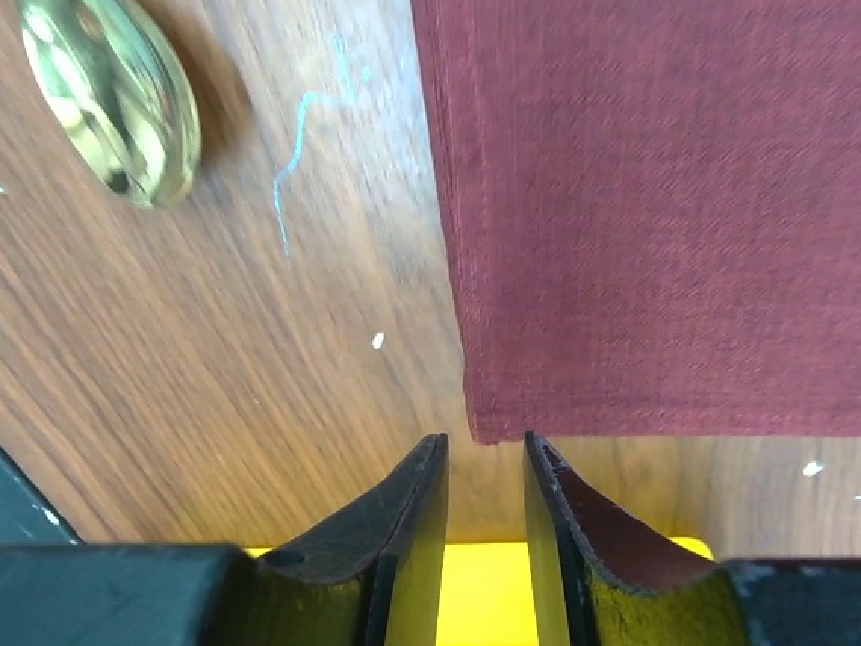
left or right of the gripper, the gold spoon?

left

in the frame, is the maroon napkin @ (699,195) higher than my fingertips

Yes.

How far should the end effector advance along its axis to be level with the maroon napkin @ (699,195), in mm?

About 41 millimeters.

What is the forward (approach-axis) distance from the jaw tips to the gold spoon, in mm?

Around 49 millimeters forward.

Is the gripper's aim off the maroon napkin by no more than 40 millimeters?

No.

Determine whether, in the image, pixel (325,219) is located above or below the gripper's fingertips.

Pixel (325,219) appears above the gripper's fingertips in the image.

